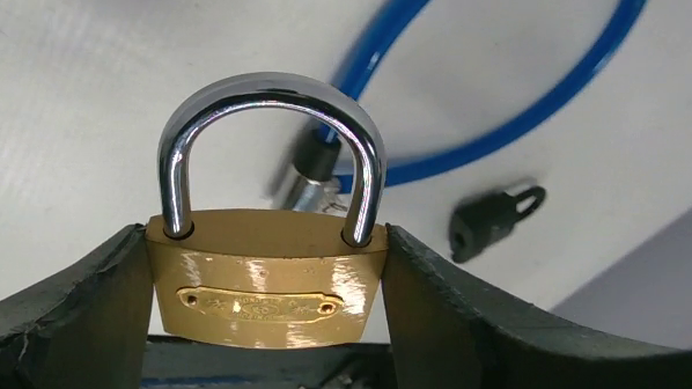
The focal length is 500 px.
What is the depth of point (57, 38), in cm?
20.3
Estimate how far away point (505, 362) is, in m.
0.065
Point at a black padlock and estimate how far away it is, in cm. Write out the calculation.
Location: (484, 219)
Opposite edges: (450, 242), (536, 186)
Span in the image = √((536 - 450)² + (242 - 186)²) = 103 px
Physical span ≈ 8.5 cm
Distance = focal length × physical span / span in the image = 500 × 8.5 / 103 = 41.3 cm
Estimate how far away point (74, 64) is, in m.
0.213
